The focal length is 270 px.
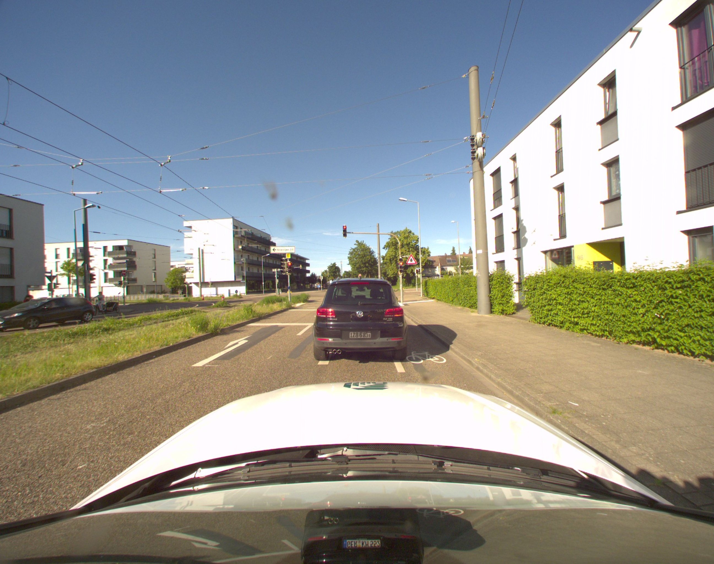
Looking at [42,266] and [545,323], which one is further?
[42,266]

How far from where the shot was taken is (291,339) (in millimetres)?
7430

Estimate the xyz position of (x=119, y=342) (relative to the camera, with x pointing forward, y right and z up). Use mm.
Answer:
(7057, -6413, -1608)

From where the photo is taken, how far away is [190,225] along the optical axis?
57.3 meters

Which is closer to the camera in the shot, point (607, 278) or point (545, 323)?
point (607, 278)

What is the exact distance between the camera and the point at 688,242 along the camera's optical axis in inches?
286

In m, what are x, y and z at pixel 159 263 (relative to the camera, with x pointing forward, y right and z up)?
(67.86, -51.36, 4.23)

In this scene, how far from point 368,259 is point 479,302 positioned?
56.7m

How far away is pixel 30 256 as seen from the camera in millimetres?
21120

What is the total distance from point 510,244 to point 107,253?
76817 mm

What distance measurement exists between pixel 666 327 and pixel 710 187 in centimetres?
522

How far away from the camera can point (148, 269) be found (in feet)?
212

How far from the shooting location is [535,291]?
7.95 m

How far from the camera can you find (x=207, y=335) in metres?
7.77

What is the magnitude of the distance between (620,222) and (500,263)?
8167mm

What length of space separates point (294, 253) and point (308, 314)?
305 inches

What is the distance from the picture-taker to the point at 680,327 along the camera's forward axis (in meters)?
4.44

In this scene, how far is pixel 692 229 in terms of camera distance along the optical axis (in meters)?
7.14

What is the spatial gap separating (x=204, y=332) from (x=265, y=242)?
216 ft

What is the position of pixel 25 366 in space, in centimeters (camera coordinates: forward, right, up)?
(521, -657, -166)

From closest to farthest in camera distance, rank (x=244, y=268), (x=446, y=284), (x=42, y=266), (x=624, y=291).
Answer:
(x=624, y=291)
(x=446, y=284)
(x=42, y=266)
(x=244, y=268)

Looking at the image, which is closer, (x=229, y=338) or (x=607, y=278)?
(x=607, y=278)

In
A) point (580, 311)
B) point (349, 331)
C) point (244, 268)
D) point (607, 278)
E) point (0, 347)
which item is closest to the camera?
point (349, 331)
